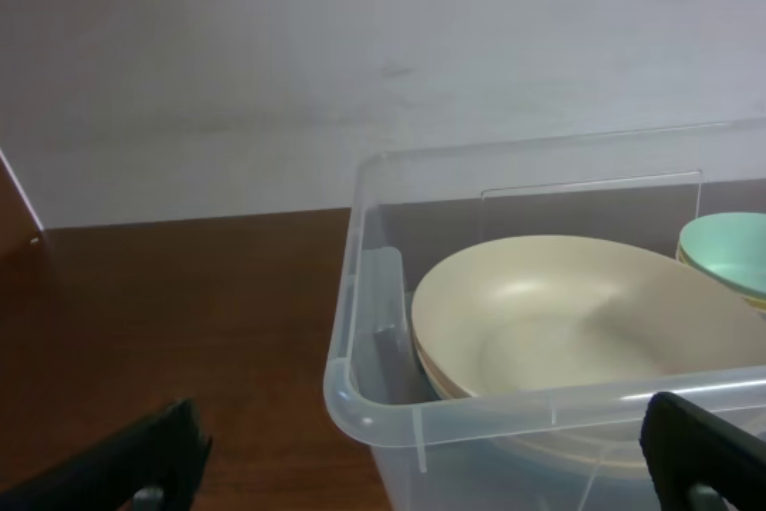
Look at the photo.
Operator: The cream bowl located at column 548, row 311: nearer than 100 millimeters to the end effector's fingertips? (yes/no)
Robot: no
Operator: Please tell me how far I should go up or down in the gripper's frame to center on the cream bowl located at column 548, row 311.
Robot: 115 millimeters down
